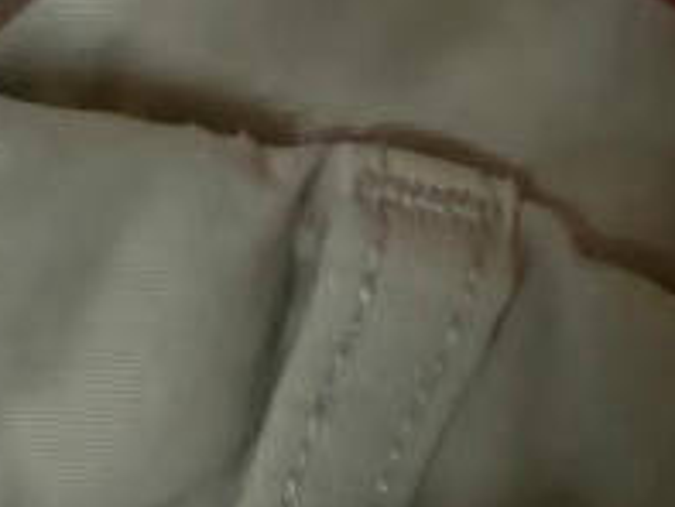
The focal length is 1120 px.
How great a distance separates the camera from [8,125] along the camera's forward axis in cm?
8.1

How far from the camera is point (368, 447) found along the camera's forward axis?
3.15 inches

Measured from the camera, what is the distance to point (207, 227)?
8.1 cm

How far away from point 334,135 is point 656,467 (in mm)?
33

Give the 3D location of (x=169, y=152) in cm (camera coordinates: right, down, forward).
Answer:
(-1.2, -0.7, 8.2)

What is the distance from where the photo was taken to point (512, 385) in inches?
3.13

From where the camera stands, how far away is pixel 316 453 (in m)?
0.08

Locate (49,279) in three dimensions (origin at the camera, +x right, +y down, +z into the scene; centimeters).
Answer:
(-2.1, 0.2, 8.1)

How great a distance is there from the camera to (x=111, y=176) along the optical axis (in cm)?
8.1

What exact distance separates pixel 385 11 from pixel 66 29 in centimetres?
2.4

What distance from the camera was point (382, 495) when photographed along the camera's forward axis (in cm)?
8.0

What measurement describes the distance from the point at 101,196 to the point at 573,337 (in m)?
0.04

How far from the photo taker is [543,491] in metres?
0.08

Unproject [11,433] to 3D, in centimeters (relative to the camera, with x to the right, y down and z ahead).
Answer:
(-2.5, 1.4, 8.2)

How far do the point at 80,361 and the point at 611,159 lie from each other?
0.134 feet

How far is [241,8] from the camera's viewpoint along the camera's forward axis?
8.4cm
